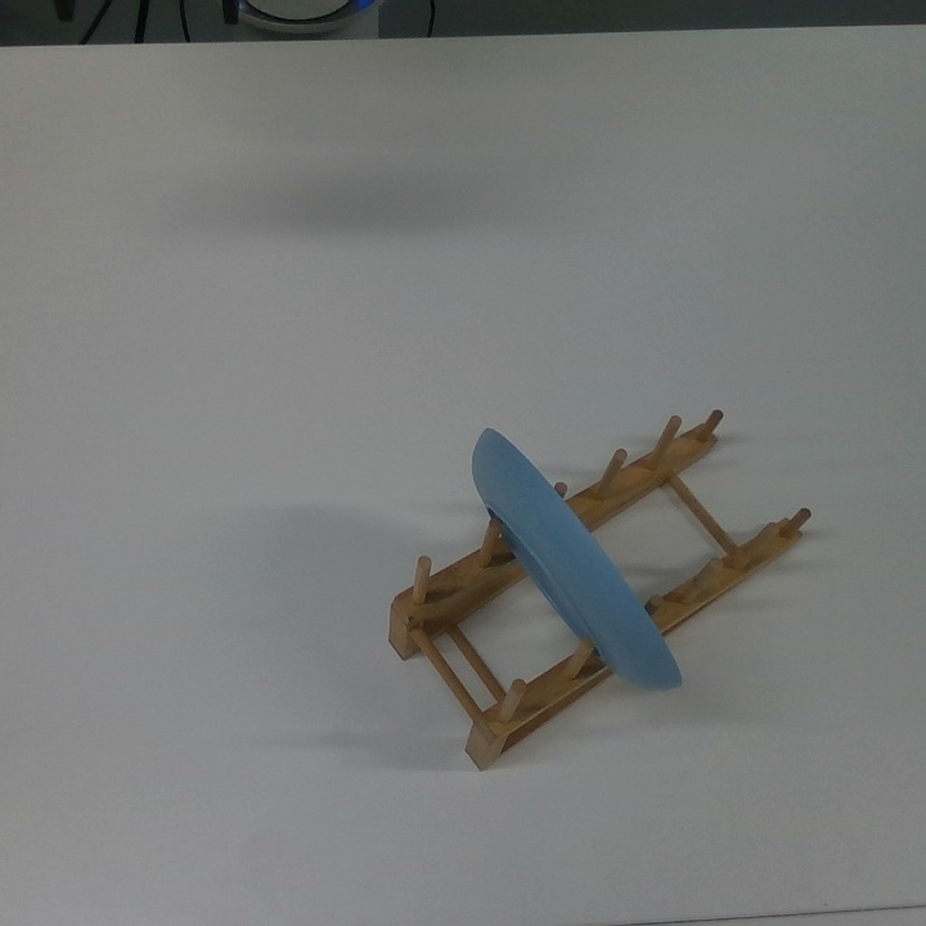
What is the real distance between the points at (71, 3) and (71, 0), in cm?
0.1
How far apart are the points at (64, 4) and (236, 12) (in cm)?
9.4
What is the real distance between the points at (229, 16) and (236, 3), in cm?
0.8
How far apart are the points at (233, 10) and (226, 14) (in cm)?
0.5
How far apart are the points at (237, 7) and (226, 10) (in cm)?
0.7
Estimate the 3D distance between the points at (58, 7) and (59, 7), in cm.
0.1
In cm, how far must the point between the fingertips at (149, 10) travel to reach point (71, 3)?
4.3
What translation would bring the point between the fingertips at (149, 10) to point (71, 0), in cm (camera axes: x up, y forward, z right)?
0.4, -0.4, -4.3
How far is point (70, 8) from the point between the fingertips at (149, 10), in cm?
4.4
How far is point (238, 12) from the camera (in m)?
0.640
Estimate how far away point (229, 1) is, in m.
0.630
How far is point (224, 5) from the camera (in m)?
0.632
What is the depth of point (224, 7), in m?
0.632
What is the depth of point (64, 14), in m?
0.637
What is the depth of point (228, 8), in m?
0.633
